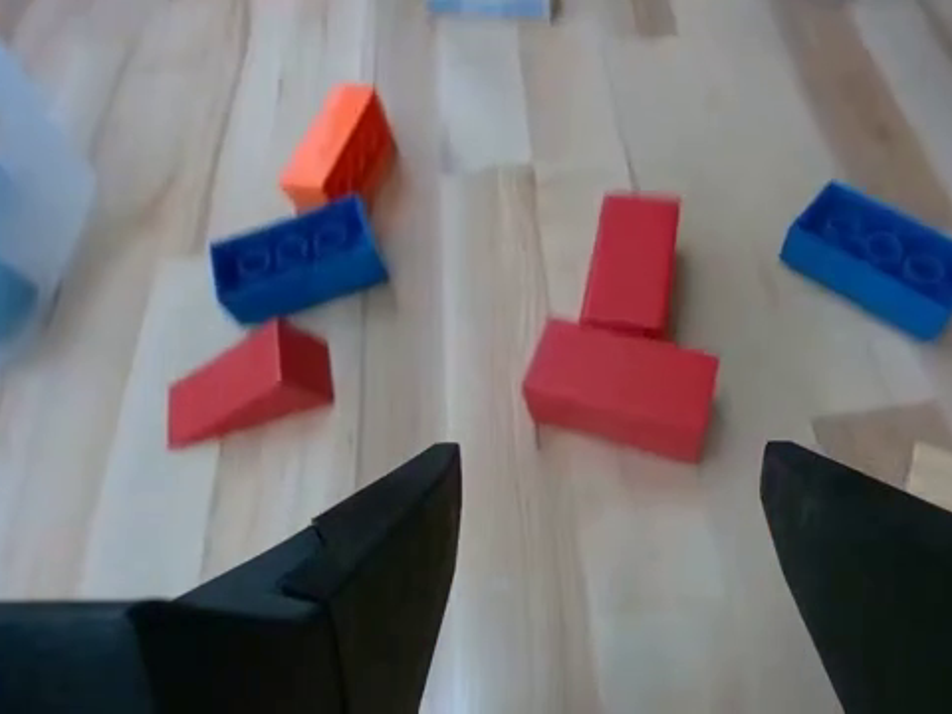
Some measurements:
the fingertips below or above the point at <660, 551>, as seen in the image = Above.
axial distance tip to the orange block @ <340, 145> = 19.2 cm.
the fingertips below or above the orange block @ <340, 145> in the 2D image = Below.
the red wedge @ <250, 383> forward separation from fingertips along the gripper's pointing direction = 12.0 cm.
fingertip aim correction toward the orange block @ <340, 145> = 10.1 cm left, then 5.0 cm up.
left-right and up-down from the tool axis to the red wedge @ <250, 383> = 12.0 cm left, then 3.1 cm down.
